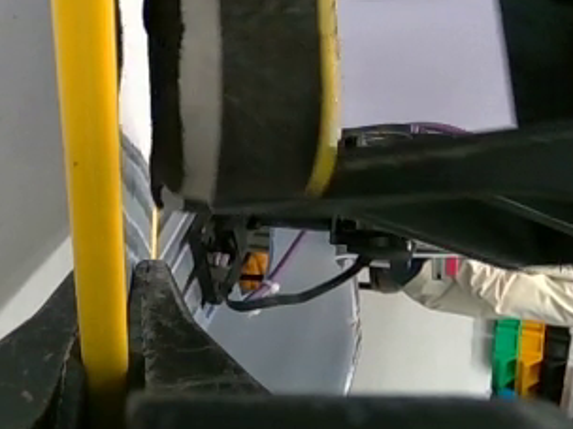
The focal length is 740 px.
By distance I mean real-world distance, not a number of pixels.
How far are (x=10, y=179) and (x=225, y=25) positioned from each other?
0.773 ft

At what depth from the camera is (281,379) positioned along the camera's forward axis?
728 millimetres

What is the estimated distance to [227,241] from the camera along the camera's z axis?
517mm

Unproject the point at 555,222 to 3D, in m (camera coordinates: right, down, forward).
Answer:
(0.042, 0.001, 0.126)

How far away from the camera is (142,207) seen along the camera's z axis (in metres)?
0.397

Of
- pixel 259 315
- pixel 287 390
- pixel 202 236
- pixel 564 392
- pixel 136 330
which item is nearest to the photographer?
pixel 136 330

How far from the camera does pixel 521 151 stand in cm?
10.1

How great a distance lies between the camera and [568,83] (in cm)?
15.0

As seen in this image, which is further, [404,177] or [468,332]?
[468,332]

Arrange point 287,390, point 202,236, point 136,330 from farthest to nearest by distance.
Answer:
1. point 287,390
2. point 202,236
3. point 136,330

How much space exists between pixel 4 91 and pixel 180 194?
8.60 inches

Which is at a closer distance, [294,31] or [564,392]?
[294,31]

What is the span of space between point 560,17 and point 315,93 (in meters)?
0.090

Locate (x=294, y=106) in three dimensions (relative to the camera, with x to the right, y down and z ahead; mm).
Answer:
(1, -11, 78)

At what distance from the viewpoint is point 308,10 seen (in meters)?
0.075

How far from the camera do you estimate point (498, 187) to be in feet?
0.334

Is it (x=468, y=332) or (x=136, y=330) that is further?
(x=468, y=332)

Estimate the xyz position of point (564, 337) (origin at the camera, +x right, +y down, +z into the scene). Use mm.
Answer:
(930, 418, 2734)

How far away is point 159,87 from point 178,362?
1.33 inches

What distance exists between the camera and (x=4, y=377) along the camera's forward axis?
8.2 centimetres

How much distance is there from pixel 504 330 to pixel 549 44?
2765 mm

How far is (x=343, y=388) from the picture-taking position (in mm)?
1044
